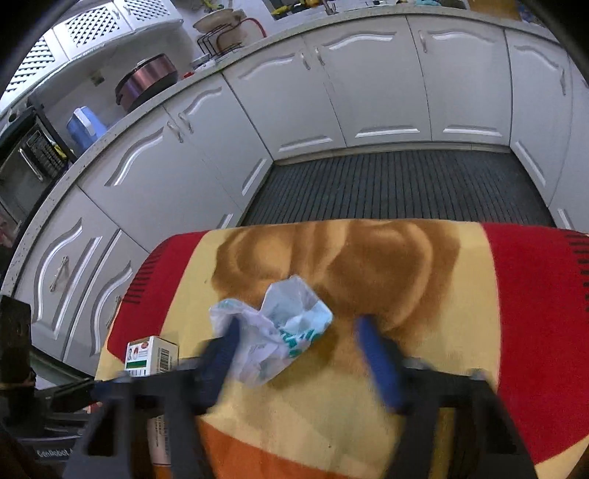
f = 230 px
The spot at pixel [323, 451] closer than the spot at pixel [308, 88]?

Yes.

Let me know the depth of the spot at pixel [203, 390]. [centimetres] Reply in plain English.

Around 6.5 cm.

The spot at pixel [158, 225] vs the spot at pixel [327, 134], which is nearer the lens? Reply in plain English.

The spot at pixel [158, 225] is nearer.

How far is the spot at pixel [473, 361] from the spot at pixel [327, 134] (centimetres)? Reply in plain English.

My estimate is 121.6 cm.

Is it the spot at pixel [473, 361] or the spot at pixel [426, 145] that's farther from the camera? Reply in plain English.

The spot at pixel [426, 145] is further.

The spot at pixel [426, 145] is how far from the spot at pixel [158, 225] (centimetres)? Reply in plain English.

I get 125.1 cm.

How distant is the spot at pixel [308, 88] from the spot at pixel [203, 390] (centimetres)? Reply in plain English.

116.2 cm or so.

